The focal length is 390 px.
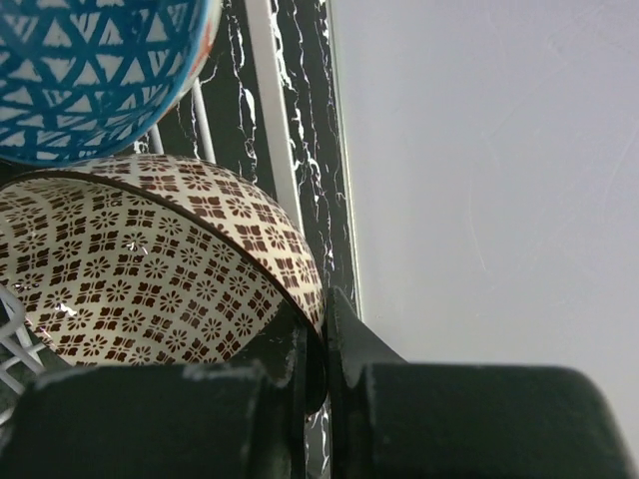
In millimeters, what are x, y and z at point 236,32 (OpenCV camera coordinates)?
(-66, -159, 292)

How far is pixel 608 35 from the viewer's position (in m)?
0.377

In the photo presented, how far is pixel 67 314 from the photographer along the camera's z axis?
14.8 centimetres

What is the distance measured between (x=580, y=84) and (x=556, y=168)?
0.088 metres

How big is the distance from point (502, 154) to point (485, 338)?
0.260 m

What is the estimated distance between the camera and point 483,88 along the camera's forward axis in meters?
0.442

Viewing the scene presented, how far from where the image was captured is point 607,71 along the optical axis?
1.268ft

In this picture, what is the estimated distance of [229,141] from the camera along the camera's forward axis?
0.964 feet

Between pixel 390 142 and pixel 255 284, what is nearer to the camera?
pixel 255 284

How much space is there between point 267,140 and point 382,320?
1.265ft

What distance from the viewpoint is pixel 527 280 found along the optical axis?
0.497m

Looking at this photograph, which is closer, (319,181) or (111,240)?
(111,240)

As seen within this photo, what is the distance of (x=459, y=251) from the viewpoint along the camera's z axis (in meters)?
0.524

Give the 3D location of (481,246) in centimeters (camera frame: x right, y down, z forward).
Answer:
(20.6, 0.4, 50.9)

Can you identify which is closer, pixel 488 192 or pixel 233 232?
pixel 233 232

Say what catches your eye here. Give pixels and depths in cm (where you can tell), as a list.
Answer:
- blue patterned bowl (90, 70)
- beige patterned bowl (150, 269): 15.8 cm

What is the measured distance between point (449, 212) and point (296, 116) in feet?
0.823

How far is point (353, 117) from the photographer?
516 millimetres
